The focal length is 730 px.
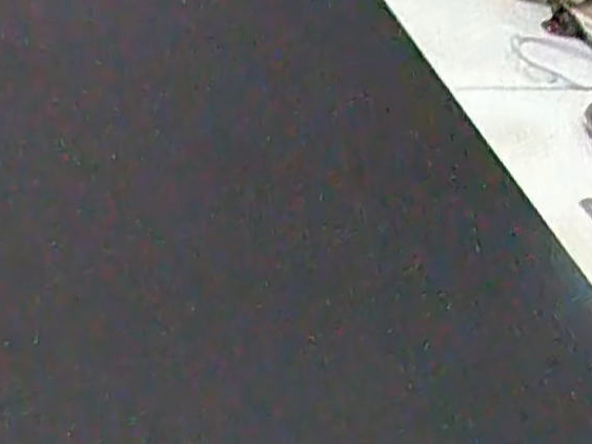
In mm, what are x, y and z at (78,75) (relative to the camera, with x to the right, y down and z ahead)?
(-115, -78, 389)

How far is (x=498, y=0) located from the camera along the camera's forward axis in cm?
111.8

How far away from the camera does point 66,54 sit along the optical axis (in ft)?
1.219

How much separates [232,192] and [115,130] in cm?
13.3

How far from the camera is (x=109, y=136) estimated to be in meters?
0.440

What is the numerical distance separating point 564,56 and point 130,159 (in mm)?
761

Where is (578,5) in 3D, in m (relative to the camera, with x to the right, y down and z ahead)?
(0.432, -0.330, 1.103)

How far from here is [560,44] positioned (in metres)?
1.058

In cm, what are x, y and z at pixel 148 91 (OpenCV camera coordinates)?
(-8.8, -7.8, 43.9)

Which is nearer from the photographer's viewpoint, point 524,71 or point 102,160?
point 102,160

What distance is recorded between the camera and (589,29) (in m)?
1.080

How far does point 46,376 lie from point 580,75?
2.592 ft

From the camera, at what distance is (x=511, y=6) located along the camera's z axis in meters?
1.115

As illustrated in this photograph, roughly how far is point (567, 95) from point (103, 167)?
0.663m

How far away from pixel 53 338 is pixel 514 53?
30.26 inches

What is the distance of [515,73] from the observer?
955mm

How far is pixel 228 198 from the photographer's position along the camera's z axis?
556mm

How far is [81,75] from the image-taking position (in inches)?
15.39

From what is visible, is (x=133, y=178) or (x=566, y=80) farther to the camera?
(x=566, y=80)

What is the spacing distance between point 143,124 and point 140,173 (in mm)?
37

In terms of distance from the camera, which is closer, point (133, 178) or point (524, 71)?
point (133, 178)
